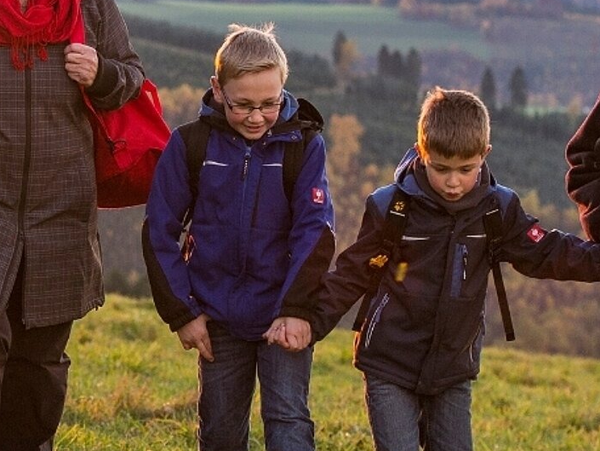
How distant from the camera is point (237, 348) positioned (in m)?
5.51

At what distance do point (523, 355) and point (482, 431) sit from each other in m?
7.34

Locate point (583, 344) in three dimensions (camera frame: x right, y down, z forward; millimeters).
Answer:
(15646, 6541, 75158)

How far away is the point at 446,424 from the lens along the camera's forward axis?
558 cm

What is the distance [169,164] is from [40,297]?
790mm

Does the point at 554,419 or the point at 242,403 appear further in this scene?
the point at 554,419

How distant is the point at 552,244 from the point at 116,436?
3989 mm

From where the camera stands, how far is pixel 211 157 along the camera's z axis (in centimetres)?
539

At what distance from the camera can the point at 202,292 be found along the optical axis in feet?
17.8

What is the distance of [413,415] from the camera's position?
5493 mm

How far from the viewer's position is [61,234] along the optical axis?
544cm

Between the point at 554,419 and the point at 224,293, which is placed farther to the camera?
the point at 554,419

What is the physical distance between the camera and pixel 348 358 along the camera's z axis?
15357 mm

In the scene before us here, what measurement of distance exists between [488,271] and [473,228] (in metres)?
0.19

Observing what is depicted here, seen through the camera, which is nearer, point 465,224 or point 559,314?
point 465,224

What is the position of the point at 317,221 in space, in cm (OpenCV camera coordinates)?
(7, -2, 535)

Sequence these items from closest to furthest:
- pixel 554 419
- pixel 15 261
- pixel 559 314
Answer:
pixel 15 261
pixel 554 419
pixel 559 314

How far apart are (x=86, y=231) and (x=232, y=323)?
753 mm

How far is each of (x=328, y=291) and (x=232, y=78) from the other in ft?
3.12

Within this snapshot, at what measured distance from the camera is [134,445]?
27.0 feet

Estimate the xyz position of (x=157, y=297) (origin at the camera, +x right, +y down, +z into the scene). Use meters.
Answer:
(-0.60, 0.30, 5.38)

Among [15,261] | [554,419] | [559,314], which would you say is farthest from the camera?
[559,314]

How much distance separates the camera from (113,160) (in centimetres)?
560
